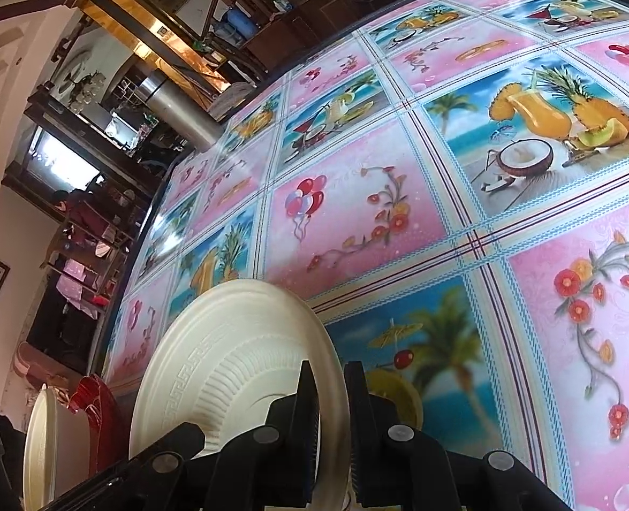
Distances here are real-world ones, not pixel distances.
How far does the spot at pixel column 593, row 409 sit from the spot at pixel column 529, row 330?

41 millimetres

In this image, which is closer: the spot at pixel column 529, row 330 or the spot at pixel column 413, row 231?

the spot at pixel column 529, row 330

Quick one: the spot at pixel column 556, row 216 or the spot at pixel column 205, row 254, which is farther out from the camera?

the spot at pixel column 205, row 254

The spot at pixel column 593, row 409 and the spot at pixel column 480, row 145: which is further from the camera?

the spot at pixel column 480, row 145

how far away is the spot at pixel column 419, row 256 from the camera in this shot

155 millimetres

